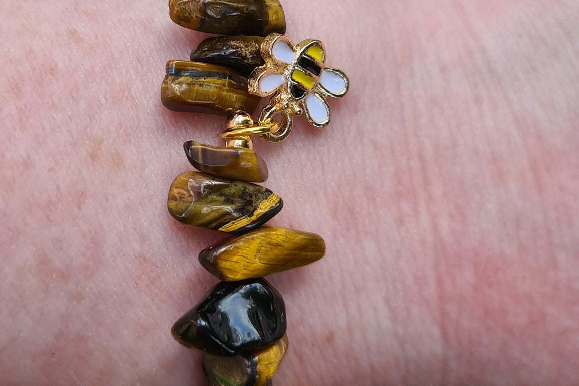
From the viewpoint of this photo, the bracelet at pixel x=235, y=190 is thirteen centimetres away.
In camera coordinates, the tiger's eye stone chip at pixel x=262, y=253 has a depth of thirteen centimetres.
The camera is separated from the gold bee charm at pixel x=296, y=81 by fourteen centimetres.
